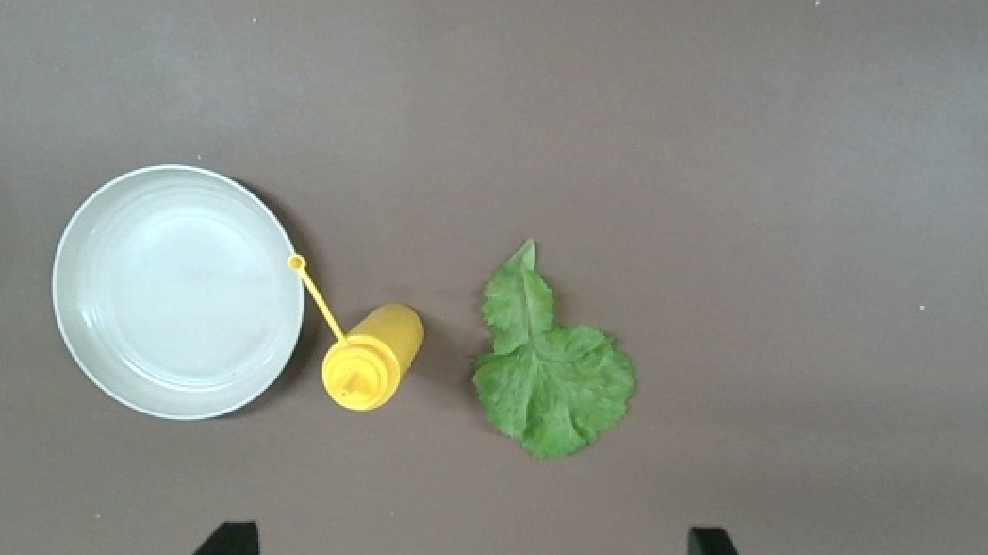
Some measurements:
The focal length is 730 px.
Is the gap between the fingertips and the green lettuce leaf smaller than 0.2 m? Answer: nope
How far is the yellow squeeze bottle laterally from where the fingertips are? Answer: left by 0.082 m
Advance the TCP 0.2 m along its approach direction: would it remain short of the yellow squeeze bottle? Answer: yep
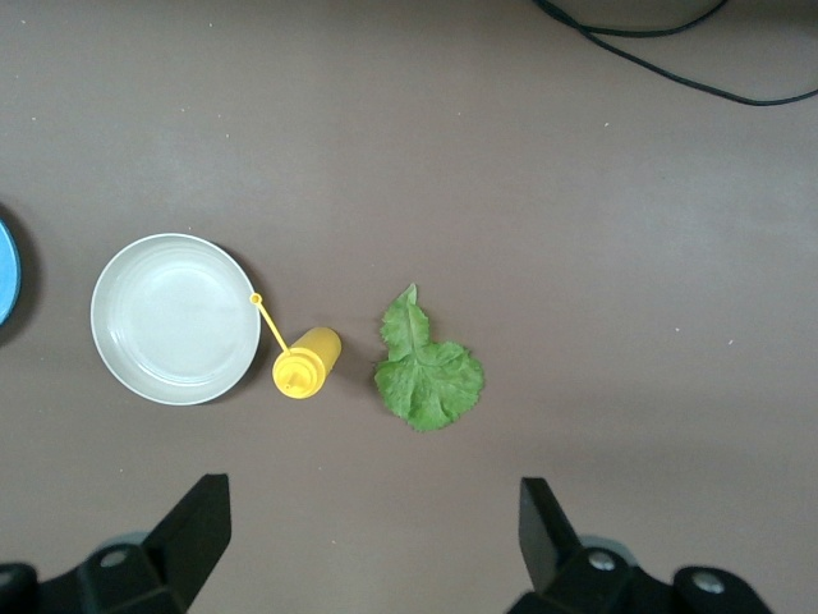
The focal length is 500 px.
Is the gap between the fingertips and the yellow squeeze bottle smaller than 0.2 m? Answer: nope
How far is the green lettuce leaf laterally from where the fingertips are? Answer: right by 0.035 m
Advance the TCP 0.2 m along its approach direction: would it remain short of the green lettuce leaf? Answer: yep
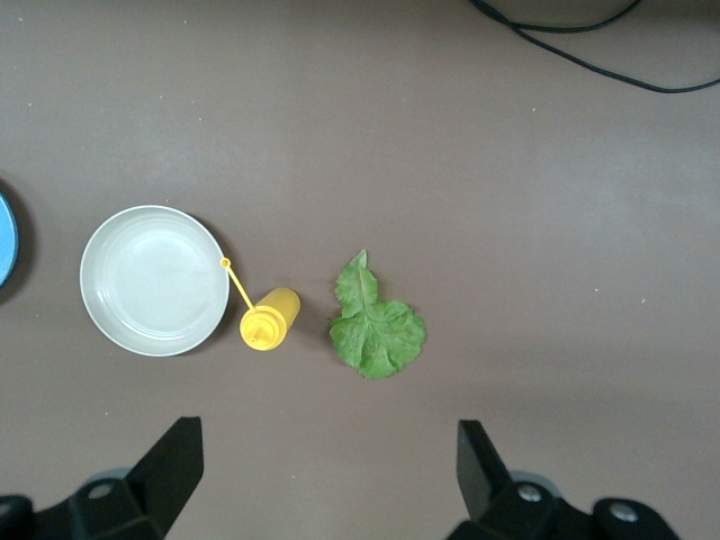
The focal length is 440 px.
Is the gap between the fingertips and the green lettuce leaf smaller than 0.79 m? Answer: yep
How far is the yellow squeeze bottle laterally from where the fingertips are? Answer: left by 0.080 m
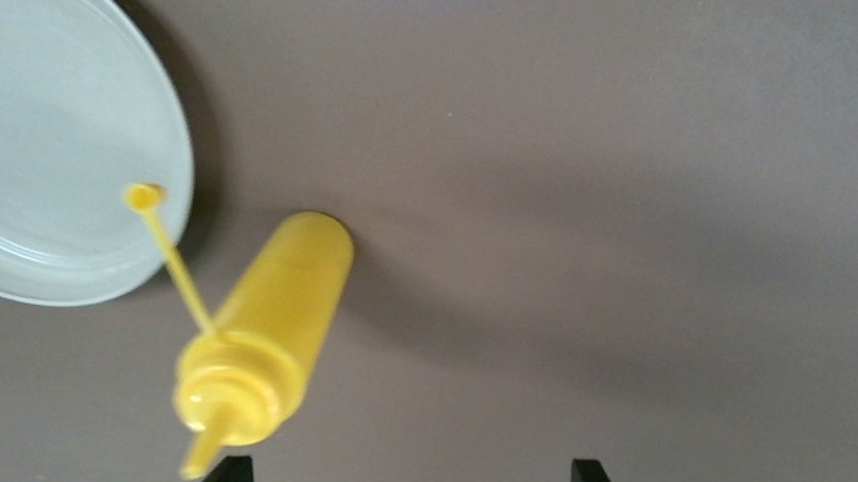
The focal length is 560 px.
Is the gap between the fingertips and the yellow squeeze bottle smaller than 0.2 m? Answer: yep
